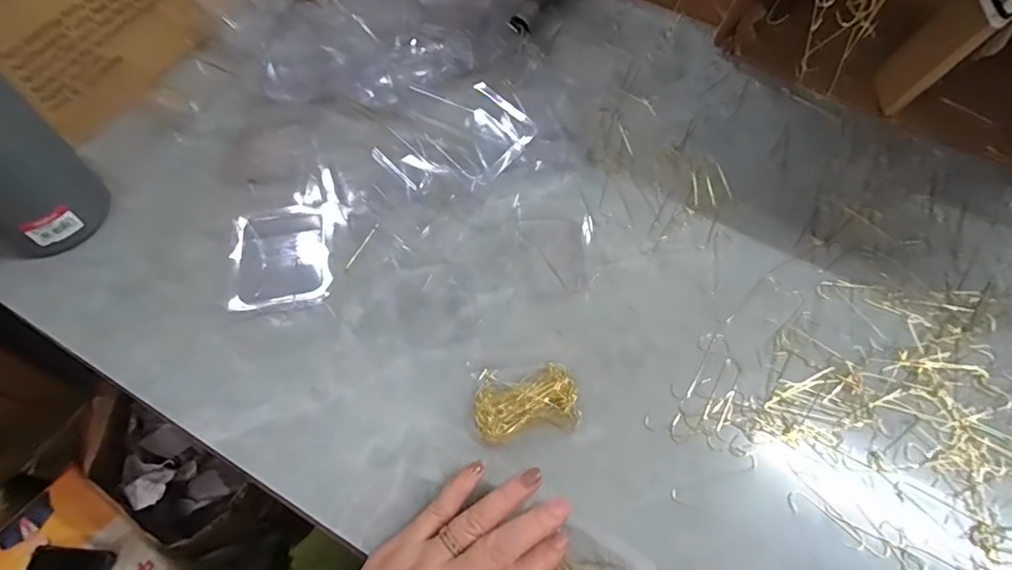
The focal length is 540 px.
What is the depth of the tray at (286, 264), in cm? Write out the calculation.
Edge pixels: (229, 254), (329, 254)
True size ~ 7.9 cm
Size in the image = 329 - 229 = 100 px
Depth = focal length * true size / size in the image = 540 * 7.9 / 100 = 42.7 cm
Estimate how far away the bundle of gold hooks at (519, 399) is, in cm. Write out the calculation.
Edge pixels: (472, 404), (577, 404)
True size ~ 7.1 cm
Size in the image = 577 - 472 = 105 px
Depth = focal length * true size / size in the image = 540 * 7.1 / 105 = 36.5 cm
